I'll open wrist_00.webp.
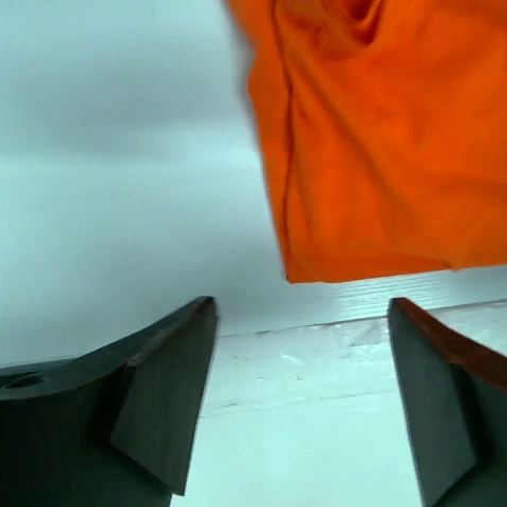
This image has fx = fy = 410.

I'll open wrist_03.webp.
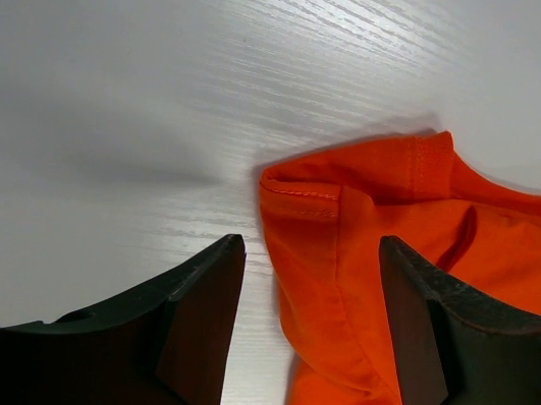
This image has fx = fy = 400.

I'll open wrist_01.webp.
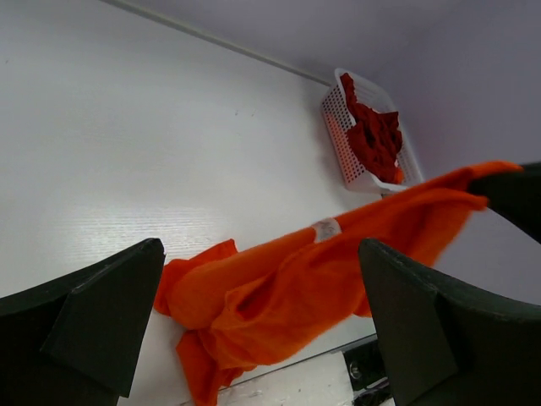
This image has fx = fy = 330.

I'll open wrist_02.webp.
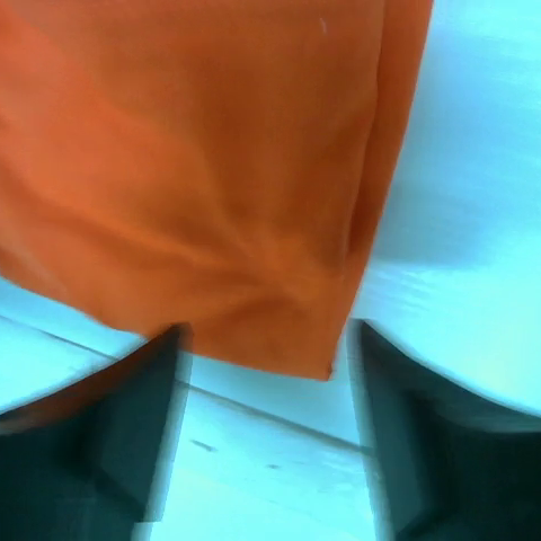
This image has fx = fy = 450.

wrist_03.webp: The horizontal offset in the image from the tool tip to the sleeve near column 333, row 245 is 0.9cm to the right.
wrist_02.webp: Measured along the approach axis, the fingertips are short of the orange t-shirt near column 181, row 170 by 5.6cm.
